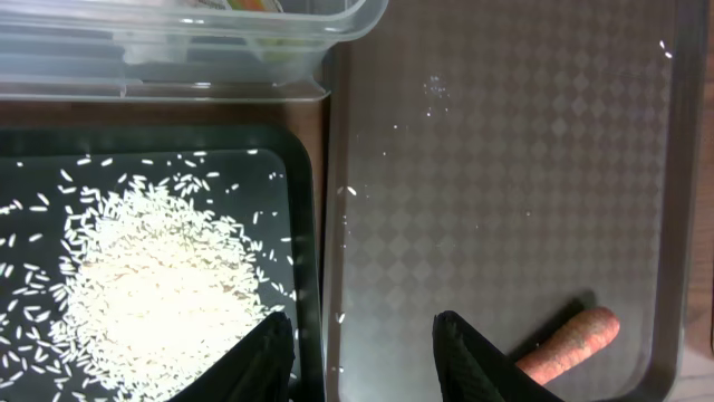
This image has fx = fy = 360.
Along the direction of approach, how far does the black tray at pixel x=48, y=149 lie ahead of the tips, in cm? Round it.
11
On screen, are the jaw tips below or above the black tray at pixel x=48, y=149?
Below
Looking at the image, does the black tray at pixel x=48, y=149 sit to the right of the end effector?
No
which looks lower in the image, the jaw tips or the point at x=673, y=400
The point at x=673, y=400
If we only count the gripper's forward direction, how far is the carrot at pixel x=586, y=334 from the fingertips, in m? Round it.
0.12
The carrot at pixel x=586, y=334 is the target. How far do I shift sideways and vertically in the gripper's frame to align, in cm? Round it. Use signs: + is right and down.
[16, 13]
